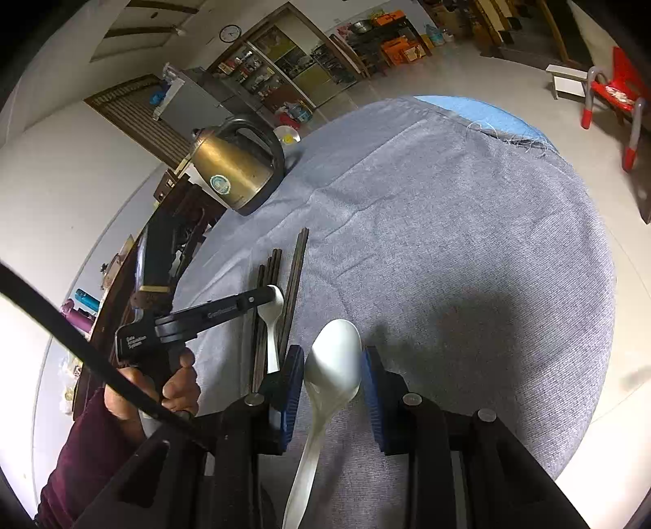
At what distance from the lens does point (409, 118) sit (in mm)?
317

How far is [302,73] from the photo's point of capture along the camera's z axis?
10.826 feet

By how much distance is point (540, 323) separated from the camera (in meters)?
0.113

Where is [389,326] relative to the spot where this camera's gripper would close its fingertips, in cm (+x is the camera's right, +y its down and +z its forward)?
(4.4, -0.6, 5.7)

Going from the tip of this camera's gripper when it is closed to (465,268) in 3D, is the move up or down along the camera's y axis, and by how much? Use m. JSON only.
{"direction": "up", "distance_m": 0.050}

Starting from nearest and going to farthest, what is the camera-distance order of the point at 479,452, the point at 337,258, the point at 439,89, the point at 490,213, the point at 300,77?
the point at 479,452 → the point at 490,213 → the point at 337,258 → the point at 439,89 → the point at 300,77

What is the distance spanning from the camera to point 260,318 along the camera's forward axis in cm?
29.6

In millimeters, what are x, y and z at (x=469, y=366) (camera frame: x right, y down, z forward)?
(88, 50, 134)

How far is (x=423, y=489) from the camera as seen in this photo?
4.2cm

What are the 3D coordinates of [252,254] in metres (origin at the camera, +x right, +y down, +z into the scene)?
(-0.129, -0.054, 0.403)

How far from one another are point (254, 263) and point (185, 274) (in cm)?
43.0

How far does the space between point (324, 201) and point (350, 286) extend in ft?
0.535

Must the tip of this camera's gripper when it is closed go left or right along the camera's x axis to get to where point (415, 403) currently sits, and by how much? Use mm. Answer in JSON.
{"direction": "right", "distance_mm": 28}

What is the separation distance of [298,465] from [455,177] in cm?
30.2

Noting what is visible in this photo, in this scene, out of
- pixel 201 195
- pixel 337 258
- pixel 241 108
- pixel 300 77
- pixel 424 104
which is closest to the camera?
pixel 337 258

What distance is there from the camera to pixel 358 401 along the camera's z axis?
170 millimetres

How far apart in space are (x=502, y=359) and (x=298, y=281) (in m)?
0.221

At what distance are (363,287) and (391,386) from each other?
0.138 metres

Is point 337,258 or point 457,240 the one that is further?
point 337,258

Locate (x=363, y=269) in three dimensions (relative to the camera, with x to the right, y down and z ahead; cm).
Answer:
(3.1, -1.6, 23.0)

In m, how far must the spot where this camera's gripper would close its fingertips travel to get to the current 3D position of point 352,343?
0.017

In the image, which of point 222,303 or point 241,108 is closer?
point 222,303

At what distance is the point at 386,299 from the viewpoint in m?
0.200

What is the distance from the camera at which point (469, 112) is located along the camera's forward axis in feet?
0.779

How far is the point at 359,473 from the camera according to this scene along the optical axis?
138 millimetres

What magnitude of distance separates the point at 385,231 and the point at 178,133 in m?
3.283

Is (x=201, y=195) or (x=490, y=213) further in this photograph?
(x=201, y=195)
